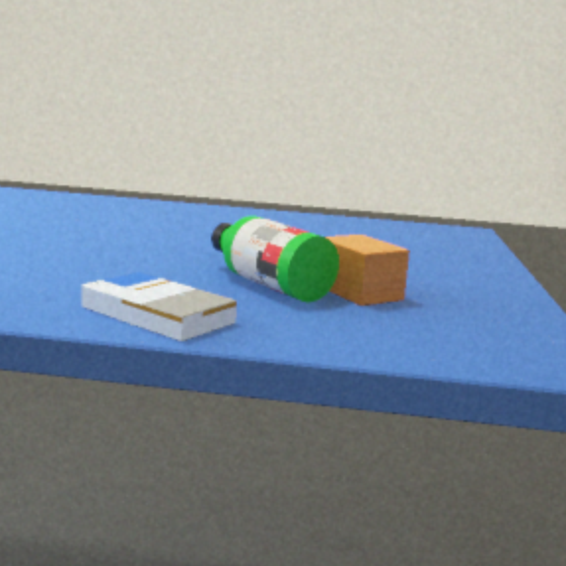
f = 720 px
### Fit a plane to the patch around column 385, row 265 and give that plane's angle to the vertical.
0 degrees

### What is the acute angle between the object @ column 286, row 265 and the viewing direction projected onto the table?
40 degrees

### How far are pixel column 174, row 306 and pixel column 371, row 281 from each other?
183 millimetres

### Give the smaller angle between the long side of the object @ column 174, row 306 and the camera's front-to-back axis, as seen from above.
55 degrees

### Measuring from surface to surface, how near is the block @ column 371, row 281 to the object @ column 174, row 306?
122 millimetres

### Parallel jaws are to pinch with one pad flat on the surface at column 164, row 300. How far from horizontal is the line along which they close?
88 degrees

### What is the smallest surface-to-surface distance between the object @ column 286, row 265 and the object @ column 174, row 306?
65 millimetres

